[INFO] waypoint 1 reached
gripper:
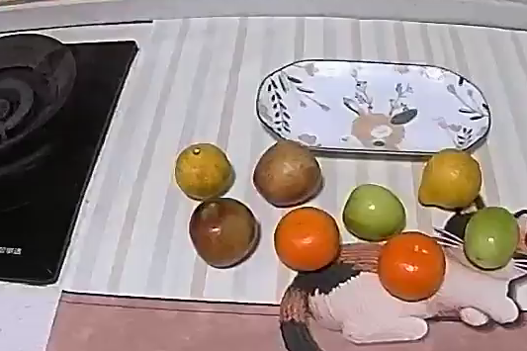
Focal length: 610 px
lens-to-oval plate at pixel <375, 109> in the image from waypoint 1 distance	28.3 in.
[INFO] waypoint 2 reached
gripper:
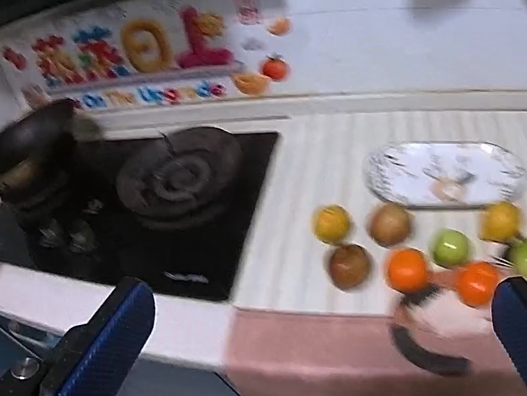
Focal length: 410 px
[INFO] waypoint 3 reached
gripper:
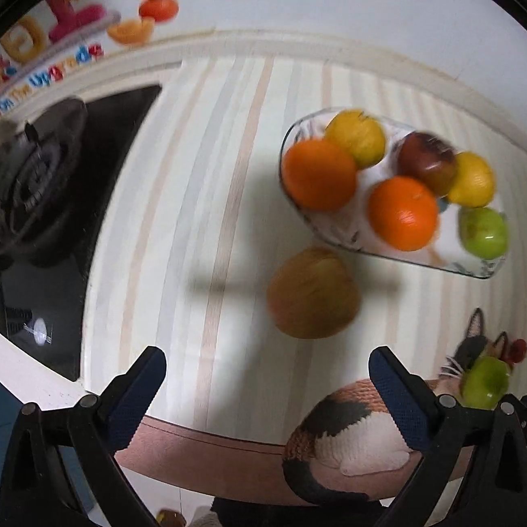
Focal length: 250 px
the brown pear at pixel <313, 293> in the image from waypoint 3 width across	2.4 in.
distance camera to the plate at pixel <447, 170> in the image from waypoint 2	27.8 in.
